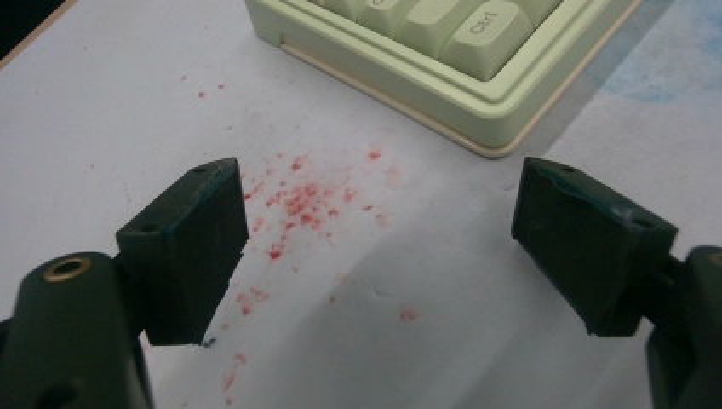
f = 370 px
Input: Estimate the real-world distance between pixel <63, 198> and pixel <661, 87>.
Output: 261 millimetres
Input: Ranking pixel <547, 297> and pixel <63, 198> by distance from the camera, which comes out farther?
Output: Pixel <63, 198>
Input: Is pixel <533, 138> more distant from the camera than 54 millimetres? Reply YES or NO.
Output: YES
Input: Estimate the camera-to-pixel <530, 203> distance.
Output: 90 millimetres
